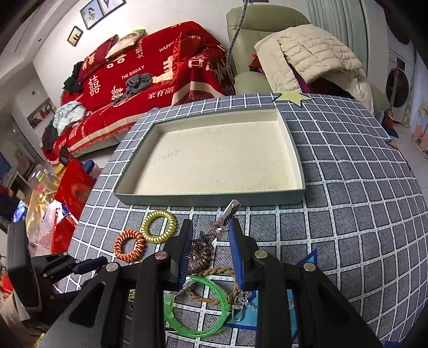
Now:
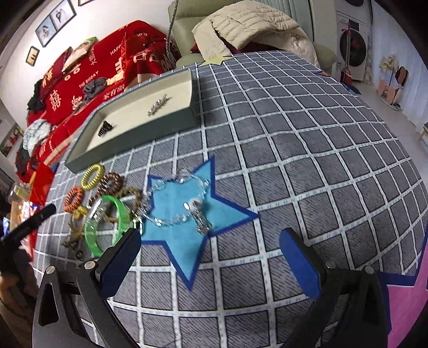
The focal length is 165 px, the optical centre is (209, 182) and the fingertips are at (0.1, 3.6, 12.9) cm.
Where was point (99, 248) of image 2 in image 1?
[179, 321]
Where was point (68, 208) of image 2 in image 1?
[123, 257]
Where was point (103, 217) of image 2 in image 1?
[186, 292]
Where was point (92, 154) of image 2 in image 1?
[159, 198]
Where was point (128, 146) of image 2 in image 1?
[213, 205]
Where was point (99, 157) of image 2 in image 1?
[168, 202]
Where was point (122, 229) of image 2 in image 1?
[224, 318]
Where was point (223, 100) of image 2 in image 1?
[320, 172]
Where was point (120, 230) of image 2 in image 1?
[222, 317]
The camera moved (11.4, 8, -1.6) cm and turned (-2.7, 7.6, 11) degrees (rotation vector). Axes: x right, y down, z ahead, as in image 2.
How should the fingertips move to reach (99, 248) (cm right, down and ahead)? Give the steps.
In image 1: (179, 321)
Lens distortion: too large to triangulate
Estimated depth ≈ 16.1 cm
Right of the camera ≈ -13.8 cm
Down from the camera ≈ 8.2 cm
Offset = (right, down, depth) - fingertips = (-13.8, 8.2, 16.1) - (0.1, 3.6, 12.9) = (-13.9, 4.6, 3.2) cm
Is that point where the fingertips would close? no
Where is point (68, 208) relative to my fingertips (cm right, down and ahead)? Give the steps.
In image 1: (123, 257)
Lens distortion: too large to triangulate
Estimated depth ≈ 20.7 cm
Right of the camera ≈ -24.6 cm
Down from the camera ≈ 4.4 cm
Offset = (right, down, depth) - fingertips = (-24.6, 4.4, 20.7) - (0.1, 3.6, 12.9) = (-24.7, 0.8, 7.8) cm
Is that point where the fingertips would close? no
